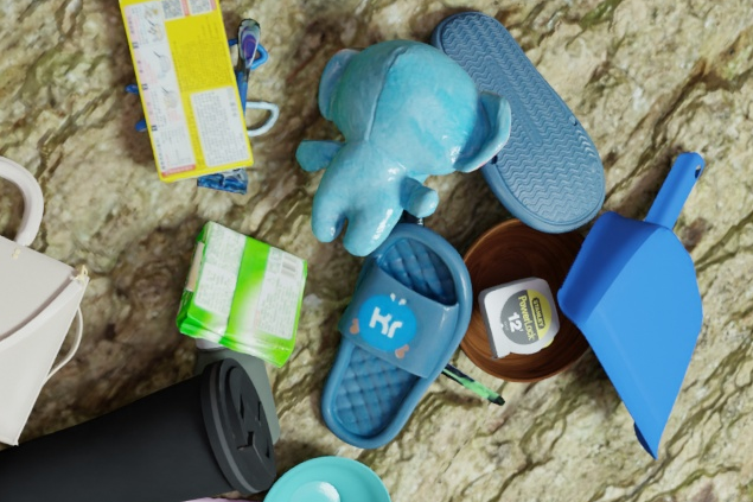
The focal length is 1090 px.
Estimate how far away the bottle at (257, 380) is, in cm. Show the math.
Edges: (195, 341), (277, 414)
Actual size across the view ≈ 9.3 cm
Size in pixels = sqrt((277 - 195)^2 + (414 - 341)^2) = 110 px
Distance from the camera = focal length * actual size / size in pixels = 1090 * 9.3 / 110 = 92.2 cm
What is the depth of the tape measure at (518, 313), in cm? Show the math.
Edges: (511, 282), (531, 354)
Actual size across the view ≈ 6.5 cm
Size in pixels = sqrt((531 - 511)^2 + (354 - 282)^2) = 75 px
Distance from the camera = focal length * actual size / size in pixels = 1090 * 6.5 / 75 = 94.5 cm
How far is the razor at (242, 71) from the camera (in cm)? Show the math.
Edges: (254, 19), (220, 191)
Actual size across the view ≈ 14.2 cm
Size in pixels = sqrt((254 - 220)^2 + (191 - 19)^2) = 175 px
Distance from the camera = focal length * actual size / size in pixels = 1090 * 14.2 / 175 = 88.4 cm
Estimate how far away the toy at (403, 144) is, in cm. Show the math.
Edges: (297, 146), (504, 146)
Actual size across the view ≈ 16.8 cm
Size in pixels = 504 - 297 = 207 px
Distance from the camera = focal length * actual size / size in pixels = 1090 * 16.8 / 207 = 88.5 cm
